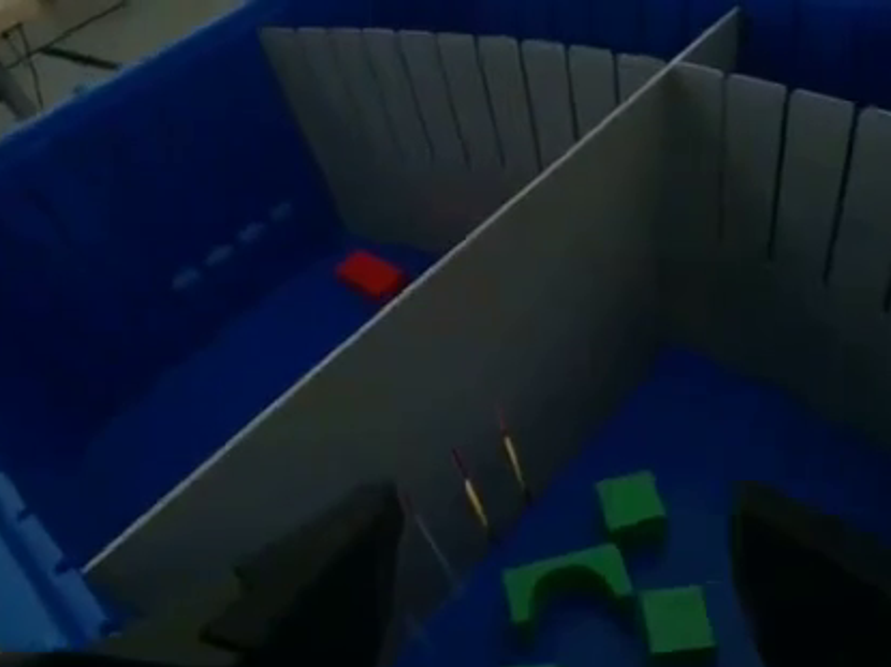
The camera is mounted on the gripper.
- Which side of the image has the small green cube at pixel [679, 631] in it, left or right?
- Right
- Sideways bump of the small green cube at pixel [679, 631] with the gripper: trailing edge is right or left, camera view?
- Left
